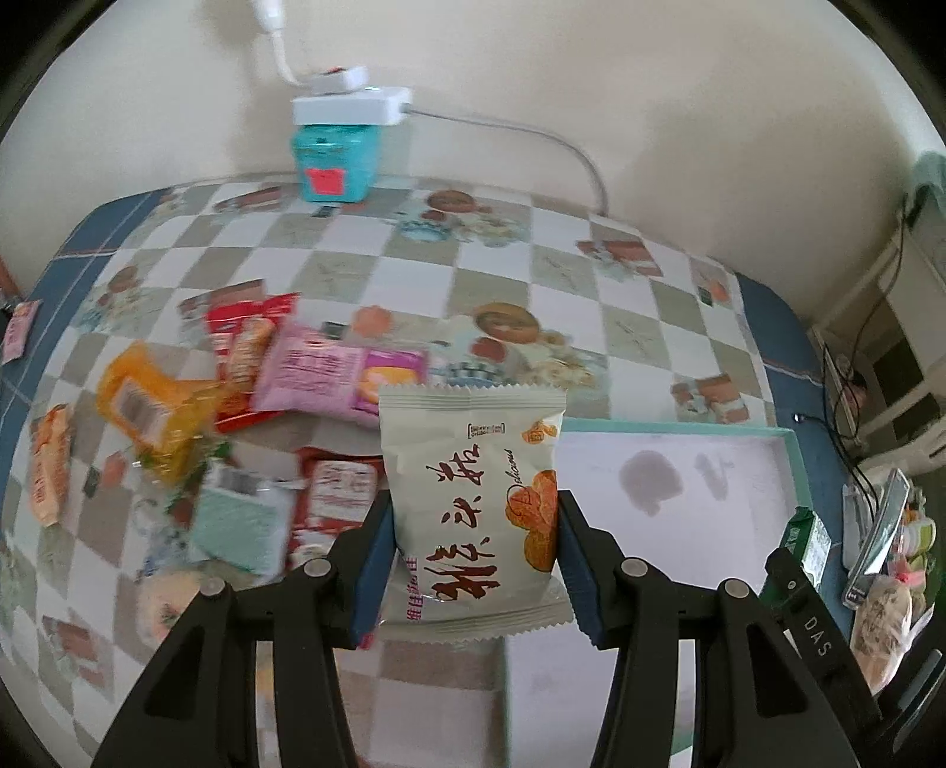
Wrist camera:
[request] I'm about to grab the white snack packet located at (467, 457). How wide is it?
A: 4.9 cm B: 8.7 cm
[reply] A
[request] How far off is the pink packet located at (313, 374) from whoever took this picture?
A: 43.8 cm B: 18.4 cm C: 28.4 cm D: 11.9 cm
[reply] B
